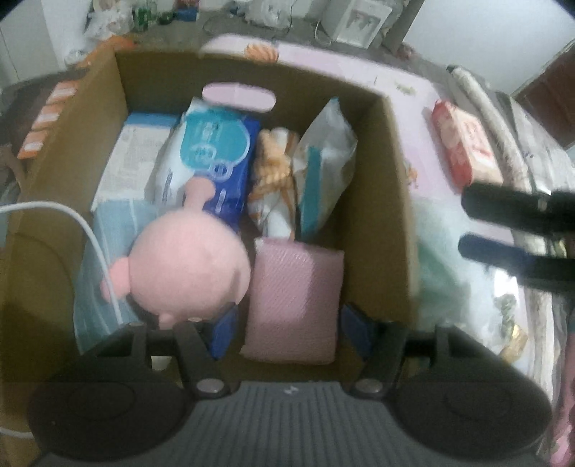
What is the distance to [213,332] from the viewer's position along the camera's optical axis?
10.1cm

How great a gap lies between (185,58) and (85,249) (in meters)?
0.203

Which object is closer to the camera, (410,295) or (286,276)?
(410,295)

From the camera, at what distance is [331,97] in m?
0.240

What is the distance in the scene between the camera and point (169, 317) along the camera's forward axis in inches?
7.13

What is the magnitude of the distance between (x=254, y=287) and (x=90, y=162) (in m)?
0.197

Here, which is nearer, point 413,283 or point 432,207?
point 413,283

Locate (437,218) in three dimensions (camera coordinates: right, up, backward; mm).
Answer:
(125, 24, -203)

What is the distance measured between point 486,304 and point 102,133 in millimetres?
401

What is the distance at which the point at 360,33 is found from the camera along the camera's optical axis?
1180mm

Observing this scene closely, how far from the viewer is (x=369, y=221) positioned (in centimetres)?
22.6

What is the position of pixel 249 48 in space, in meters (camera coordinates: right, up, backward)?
(-0.071, 0.344, -0.369)

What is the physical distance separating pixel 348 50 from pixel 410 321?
1.640 metres

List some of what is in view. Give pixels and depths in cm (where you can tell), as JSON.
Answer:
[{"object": "white cable", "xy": [88, 230]}, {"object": "cardboard box", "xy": [377, 223], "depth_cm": 21.3}, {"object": "blue wipes pack", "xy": [212, 155], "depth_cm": 22.8}, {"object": "pink plush toy", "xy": [187, 266], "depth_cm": 17.4}, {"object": "pink sponge", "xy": [295, 302], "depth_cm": 22.8}]

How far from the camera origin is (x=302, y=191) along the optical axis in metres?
0.235

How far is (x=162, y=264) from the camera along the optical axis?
0.169m

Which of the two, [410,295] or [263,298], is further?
[263,298]

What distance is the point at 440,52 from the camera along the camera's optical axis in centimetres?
141.1
